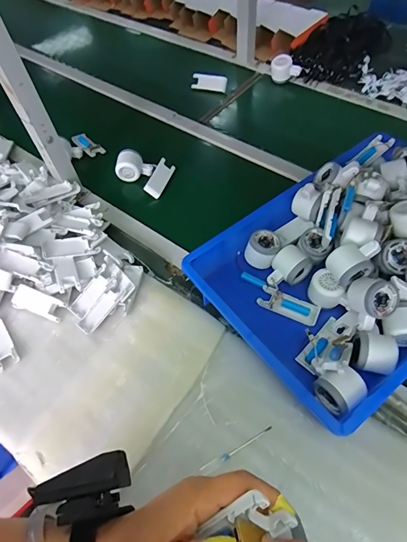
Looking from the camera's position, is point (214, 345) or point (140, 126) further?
point (140, 126)

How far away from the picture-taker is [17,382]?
591 millimetres

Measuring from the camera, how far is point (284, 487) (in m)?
0.492

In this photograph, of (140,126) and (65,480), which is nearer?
(65,480)

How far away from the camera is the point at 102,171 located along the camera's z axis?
95.8 centimetres

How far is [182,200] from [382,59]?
73.9 cm

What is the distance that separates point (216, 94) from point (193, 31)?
0.335 meters

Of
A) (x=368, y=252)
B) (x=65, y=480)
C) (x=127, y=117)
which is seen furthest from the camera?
(x=127, y=117)

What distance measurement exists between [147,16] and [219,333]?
1.321 metres

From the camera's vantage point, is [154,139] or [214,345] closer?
[214,345]

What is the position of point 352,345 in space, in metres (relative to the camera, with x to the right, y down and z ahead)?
(0.234, 0.116, 0.561)

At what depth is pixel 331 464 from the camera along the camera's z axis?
19.79 inches

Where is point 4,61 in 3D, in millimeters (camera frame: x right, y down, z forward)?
(-331, -349, 597)

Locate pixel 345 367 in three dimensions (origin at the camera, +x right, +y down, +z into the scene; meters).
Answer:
(0.201, 0.138, 0.509)

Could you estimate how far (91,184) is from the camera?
3.168 feet

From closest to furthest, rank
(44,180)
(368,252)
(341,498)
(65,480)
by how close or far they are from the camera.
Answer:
(65,480) < (341,498) < (368,252) < (44,180)

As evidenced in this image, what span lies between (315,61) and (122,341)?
3.211 ft

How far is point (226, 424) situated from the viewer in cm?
54.1

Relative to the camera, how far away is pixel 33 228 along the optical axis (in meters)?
0.687

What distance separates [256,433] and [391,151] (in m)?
0.612

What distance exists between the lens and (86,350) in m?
0.615

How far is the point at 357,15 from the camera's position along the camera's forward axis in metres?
1.148

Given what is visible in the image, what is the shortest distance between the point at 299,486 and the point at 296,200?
481 millimetres
